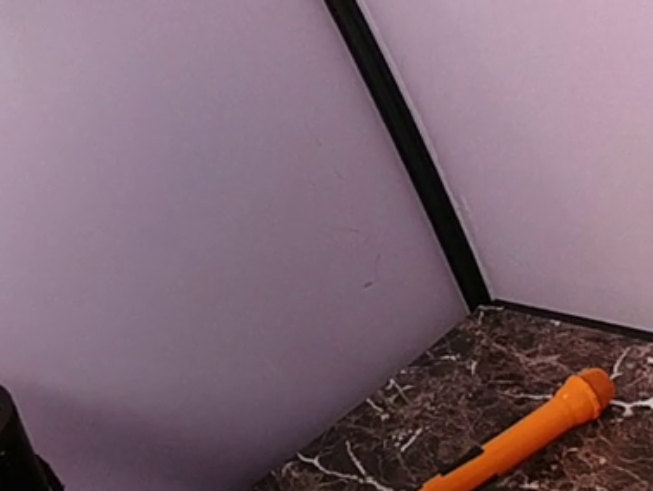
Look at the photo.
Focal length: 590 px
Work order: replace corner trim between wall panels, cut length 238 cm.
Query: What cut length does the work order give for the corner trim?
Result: 238 cm
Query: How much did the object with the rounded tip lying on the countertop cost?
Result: The photo can't tell us what it cost.
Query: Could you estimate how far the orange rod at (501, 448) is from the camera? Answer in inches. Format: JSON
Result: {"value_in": 20}
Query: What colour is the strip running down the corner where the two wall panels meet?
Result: Black
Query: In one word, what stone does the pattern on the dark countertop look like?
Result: Marble
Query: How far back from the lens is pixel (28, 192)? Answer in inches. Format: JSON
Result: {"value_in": 24}
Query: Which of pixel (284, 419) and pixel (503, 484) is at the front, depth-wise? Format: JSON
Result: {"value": "pixel (503, 484)"}
